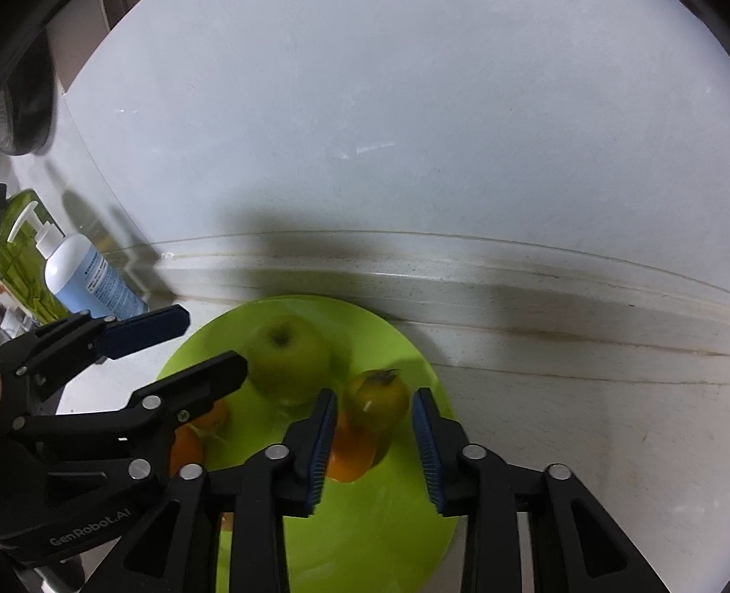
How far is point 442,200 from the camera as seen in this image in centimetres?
13.6

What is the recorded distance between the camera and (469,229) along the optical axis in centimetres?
14.5

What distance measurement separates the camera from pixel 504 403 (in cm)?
14.6

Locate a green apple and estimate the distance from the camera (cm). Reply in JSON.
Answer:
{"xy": [289, 357], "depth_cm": 14.3}

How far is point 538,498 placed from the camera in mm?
54

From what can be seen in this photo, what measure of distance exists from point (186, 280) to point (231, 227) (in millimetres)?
88

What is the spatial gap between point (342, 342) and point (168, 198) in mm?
167

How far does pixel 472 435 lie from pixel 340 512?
8.2cm

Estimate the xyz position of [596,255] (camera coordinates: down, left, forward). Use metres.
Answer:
(-0.026, -0.129, 0.126)

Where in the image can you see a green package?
(23, 257)

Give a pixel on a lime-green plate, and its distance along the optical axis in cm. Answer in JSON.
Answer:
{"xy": [370, 528], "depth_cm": 11.0}

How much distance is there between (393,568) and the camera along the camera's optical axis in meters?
0.09

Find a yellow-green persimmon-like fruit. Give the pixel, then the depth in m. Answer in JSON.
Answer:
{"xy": [378, 400], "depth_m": 0.103}

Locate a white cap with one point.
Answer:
[48,239]

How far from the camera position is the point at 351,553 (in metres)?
0.10

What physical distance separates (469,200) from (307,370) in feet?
0.39

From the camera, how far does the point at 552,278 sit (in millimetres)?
139

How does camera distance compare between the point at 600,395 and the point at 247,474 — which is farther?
the point at 600,395

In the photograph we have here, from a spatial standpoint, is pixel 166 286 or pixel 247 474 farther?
pixel 166 286

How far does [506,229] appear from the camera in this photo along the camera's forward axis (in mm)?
138

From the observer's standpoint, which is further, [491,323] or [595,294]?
[491,323]

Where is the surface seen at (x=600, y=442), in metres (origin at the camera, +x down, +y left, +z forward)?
(0.082, -0.137, 0.113)
